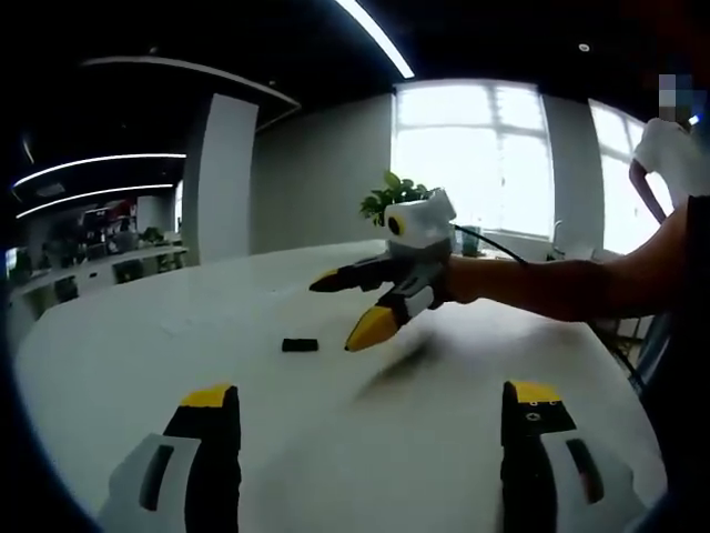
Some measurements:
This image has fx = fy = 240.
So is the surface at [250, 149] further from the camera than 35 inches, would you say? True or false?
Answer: true
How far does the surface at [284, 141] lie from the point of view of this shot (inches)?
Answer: 107.7
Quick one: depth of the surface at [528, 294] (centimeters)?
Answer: 25.8
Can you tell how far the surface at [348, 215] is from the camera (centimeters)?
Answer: 255.8
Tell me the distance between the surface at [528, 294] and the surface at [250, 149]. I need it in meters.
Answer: 2.797
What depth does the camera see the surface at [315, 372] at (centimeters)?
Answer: 21.6
